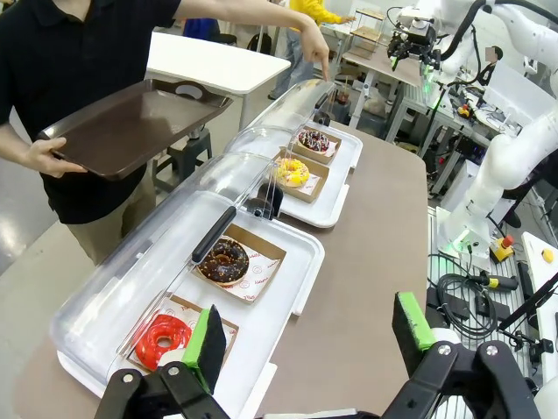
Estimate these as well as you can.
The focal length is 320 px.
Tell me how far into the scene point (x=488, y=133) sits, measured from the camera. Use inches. 84.1 inches.
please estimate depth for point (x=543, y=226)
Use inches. 115.9 inches.
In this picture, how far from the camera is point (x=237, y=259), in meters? 0.553 meters.
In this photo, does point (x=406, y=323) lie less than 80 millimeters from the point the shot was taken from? No.
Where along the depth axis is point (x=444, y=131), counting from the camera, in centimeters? 276.3 centimeters.
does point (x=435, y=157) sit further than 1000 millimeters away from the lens Yes.
